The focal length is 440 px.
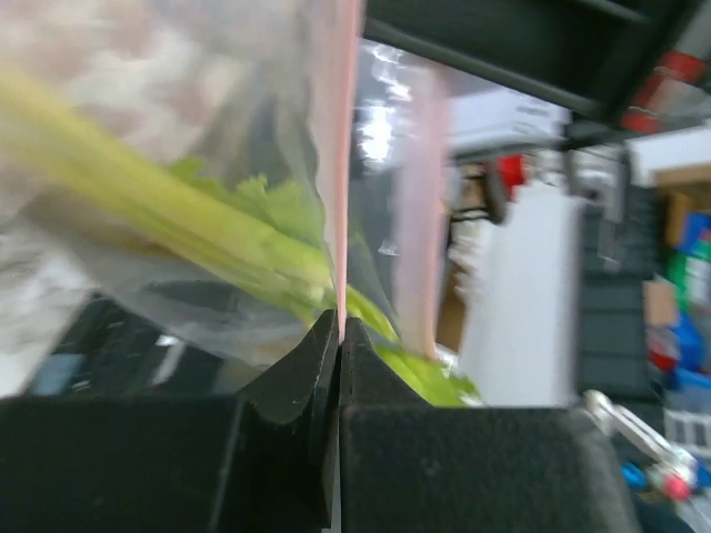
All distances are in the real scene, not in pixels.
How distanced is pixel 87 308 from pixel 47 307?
29 mm

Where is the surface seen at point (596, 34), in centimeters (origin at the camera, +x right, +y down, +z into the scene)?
(6.2, -6.2, 11.3)

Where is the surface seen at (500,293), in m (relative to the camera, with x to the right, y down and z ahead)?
(0.842, 0.130, 2.578)

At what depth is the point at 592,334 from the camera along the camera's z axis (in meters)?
2.116

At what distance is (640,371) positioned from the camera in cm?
191.6

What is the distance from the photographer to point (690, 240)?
2171mm

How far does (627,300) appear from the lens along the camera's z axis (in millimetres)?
2120

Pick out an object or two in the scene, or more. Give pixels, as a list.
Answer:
- thin pinkish zipper strip [342, 164]

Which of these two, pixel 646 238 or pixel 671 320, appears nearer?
pixel 671 320

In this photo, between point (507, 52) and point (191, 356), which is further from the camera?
point (191, 356)

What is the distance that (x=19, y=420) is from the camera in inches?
1.30

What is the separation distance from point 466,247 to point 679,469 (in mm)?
1967

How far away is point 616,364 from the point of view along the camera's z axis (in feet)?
6.509

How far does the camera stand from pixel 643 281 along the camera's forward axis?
2135 millimetres

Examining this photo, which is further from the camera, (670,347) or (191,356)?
(670,347)

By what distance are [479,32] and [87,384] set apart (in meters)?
0.372

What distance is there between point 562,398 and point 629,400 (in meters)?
0.277

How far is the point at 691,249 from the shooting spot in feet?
7.178
